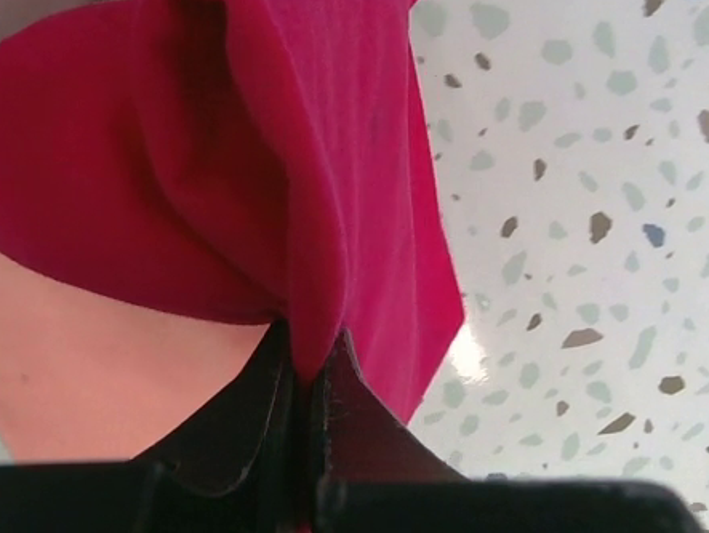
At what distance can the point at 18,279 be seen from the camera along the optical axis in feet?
1.02

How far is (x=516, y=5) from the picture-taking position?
1.090 ft

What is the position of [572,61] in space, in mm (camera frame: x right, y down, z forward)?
(123, -116, 347)

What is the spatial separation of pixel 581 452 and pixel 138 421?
0.29 meters

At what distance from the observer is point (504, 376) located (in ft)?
1.33

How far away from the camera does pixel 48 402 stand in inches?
13.12

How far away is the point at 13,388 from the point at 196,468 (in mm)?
306

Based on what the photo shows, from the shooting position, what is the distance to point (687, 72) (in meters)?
0.36

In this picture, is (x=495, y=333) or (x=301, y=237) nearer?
(x=301, y=237)

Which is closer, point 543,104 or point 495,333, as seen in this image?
point 543,104

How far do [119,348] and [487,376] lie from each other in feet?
0.73

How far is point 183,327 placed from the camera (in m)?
0.33

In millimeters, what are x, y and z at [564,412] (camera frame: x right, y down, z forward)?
(139, 96, 420)

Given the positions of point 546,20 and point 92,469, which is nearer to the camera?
point 92,469

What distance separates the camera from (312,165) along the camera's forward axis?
12.1 centimetres

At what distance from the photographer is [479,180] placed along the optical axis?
361mm

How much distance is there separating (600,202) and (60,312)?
12.33 inches
